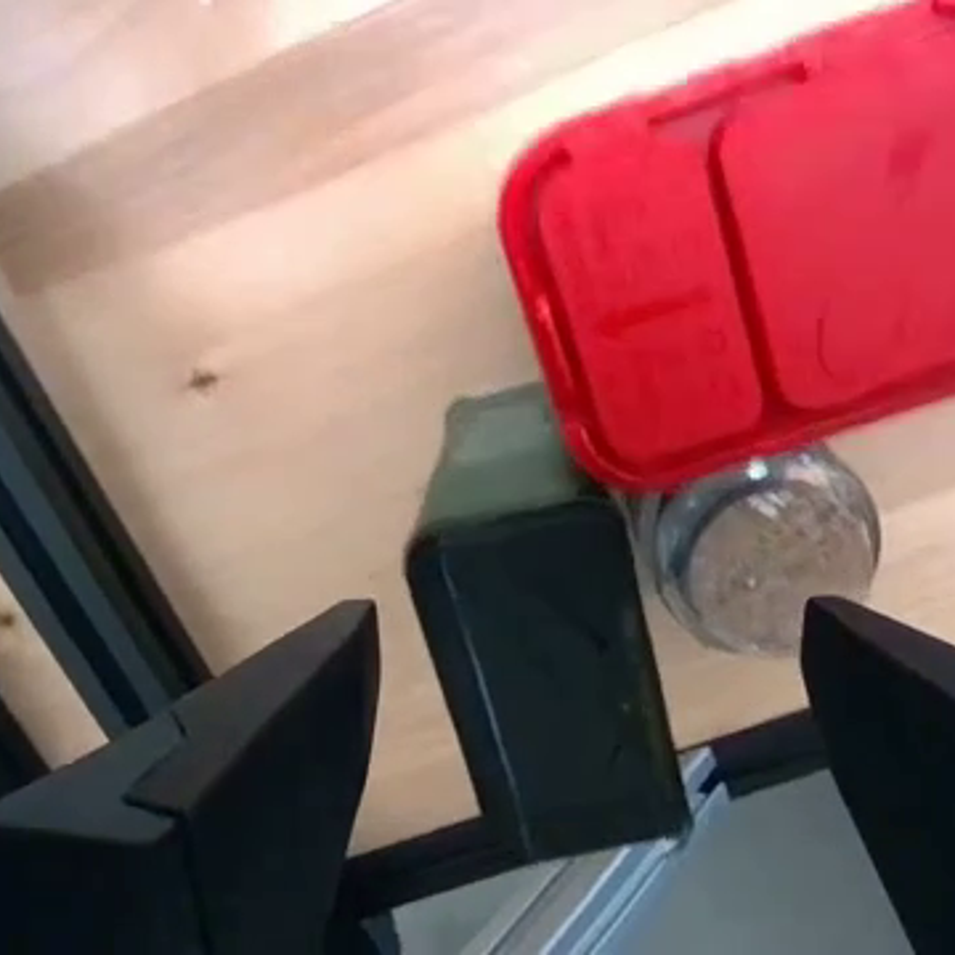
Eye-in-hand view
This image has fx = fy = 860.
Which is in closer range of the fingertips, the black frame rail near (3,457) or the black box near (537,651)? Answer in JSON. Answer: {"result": "black box"}
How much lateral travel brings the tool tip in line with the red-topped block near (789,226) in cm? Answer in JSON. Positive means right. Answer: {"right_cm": 2.5}
